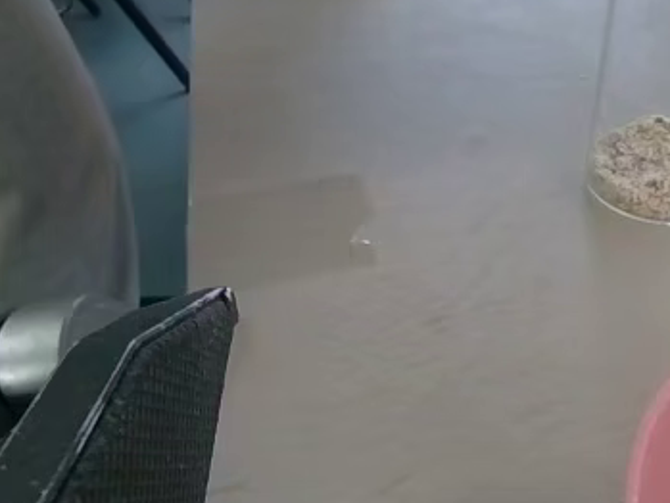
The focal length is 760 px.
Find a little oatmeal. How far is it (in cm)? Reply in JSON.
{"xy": [657, 167], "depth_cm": 30.7}
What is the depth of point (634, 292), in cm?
28.1
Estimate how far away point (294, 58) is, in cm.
41.1
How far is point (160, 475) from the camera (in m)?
0.074
